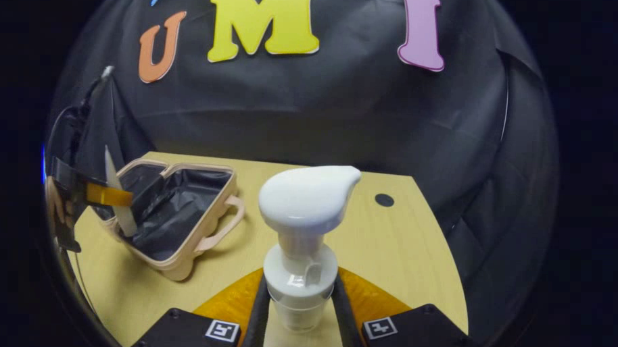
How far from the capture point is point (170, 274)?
11.02 inches

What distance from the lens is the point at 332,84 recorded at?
0.582 m

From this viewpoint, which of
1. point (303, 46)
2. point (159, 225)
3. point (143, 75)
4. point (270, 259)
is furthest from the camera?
point (143, 75)

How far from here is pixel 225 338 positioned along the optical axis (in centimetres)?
5.4

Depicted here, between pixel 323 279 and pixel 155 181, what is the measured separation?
0.532m

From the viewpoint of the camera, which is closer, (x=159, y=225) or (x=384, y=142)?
(x=159, y=225)

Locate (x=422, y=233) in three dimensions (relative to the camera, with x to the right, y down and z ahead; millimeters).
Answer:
(269, 153, 457)

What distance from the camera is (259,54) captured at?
1.854ft

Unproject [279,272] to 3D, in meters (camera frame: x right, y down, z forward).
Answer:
(-0.014, 0.057, 0.102)

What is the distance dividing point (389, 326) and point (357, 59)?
64.3cm

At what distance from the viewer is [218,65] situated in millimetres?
600

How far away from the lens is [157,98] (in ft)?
2.304

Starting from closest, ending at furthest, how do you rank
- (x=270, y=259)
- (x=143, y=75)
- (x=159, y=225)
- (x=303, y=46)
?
(x=270, y=259) < (x=159, y=225) < (x=303, y=46) < (x=143, y=75)

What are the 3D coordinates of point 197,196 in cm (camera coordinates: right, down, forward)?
(-27.3, 6.1, 49.7)

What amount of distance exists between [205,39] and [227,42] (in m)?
0.090

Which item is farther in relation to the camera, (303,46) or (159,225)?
(303,46)

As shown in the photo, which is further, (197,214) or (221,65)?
(221,65)

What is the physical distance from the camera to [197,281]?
31.2cm

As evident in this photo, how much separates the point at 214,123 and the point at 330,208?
0.755m

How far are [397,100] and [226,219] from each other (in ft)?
1.945

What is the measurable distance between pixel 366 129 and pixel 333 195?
61.9 cm

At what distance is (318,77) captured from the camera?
577mm

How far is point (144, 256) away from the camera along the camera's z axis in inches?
10.57
